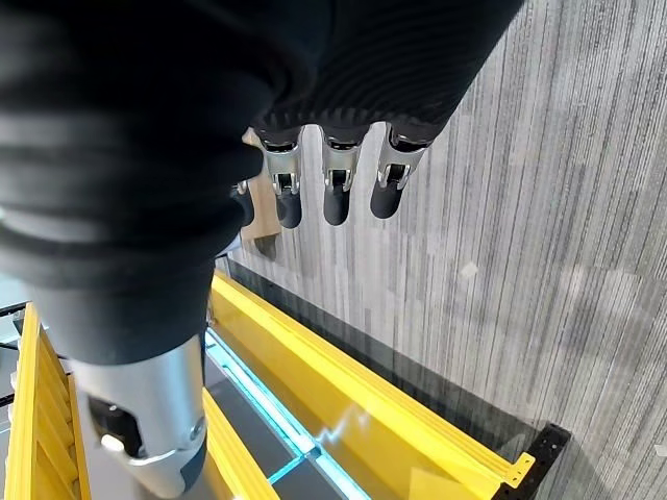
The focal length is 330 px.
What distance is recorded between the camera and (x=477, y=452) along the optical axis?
54.6 cm

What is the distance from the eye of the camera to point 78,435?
107.5 cm

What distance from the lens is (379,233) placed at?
77.1 centimetres

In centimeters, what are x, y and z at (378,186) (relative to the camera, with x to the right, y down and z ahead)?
(3.1, -4.0, 16.4)

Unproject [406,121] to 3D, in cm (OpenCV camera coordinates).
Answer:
(2.4, -3.8, 8.7)

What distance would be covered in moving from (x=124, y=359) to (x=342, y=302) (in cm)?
92.6

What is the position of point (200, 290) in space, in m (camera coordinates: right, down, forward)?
(-0.022, 0.005, 0.062)

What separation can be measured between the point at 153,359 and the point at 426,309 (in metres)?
0.723

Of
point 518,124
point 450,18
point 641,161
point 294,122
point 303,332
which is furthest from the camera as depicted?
point 303,332

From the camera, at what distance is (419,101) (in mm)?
78

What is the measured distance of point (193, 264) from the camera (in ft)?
0.186

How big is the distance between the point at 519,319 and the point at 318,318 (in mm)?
642

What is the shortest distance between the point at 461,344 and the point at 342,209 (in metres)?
0.594

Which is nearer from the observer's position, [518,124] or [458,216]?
[518,124]

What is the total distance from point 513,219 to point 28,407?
104.7 cm

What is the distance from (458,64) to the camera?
2.72 inches

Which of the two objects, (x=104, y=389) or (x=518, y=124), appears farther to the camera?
(x=518, y=124)

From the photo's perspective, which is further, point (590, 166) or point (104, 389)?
point (590, 166)

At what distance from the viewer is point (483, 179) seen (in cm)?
56.0

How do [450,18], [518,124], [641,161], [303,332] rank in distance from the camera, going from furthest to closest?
1. [303,332]
2. [518,124]
3. [641,161]
4. [450,18]

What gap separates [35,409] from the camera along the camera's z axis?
29.25 inches

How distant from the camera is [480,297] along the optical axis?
62.4 centimetres

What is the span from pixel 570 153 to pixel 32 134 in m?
0.593
